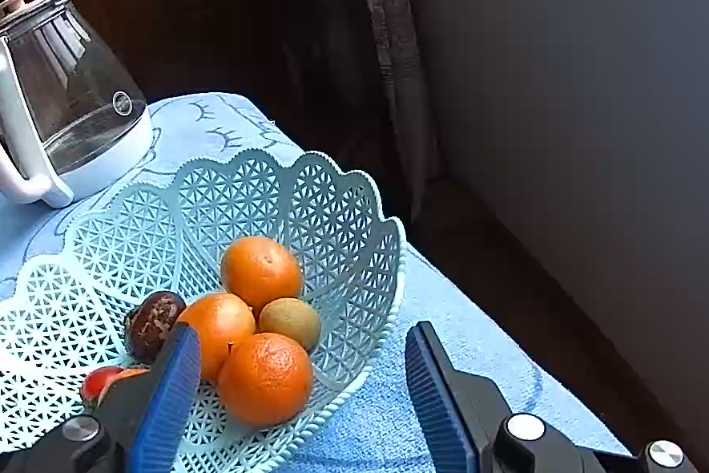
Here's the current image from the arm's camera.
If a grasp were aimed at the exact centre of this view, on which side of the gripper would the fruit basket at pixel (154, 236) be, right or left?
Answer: left
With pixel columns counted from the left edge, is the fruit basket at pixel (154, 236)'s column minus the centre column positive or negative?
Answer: negative
